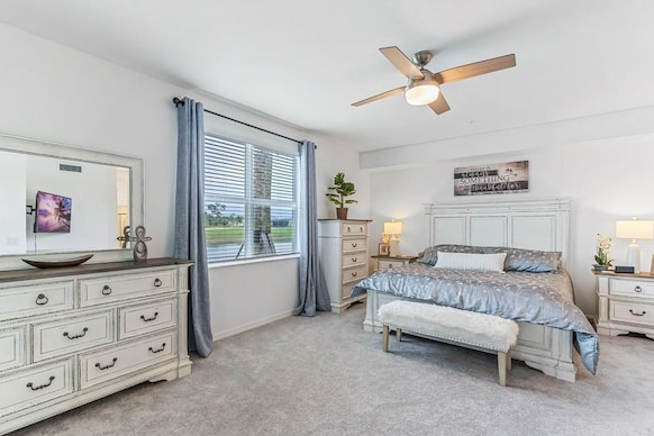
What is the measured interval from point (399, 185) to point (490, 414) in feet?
13.7

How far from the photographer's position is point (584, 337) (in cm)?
254

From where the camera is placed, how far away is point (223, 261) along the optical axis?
3683 millimetres

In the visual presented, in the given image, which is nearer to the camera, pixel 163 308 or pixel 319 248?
pixel 163 308

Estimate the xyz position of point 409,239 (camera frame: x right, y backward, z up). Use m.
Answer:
(1.43, -5.78, -0.38)

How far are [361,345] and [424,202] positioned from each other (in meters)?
3.03

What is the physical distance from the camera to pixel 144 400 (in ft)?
7.55

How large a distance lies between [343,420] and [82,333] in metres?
1.77

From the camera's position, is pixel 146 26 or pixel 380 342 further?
pixel 380 342

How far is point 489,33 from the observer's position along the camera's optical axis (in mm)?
2309

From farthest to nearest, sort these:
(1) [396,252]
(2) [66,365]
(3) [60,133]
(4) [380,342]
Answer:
(1) [396,252] → (4) [380,342] → (3) [60,133] → (2) [66,365]

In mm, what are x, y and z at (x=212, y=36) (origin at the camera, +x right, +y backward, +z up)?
(-797, -2325, 1263)

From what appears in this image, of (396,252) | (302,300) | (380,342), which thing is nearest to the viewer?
(380,342)

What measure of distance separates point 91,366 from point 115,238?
100 cm

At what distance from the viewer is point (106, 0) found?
1.94m

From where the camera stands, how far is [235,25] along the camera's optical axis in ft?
7.20

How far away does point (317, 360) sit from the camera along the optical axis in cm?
302

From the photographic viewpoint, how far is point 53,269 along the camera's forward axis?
221 cm

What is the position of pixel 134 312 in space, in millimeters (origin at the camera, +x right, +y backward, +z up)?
(-1395, -2376, -689)

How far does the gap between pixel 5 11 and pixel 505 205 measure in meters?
5.49

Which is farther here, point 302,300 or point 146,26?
point 302,300

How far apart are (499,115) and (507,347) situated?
2.76 meters

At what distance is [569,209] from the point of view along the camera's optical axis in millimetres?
4469
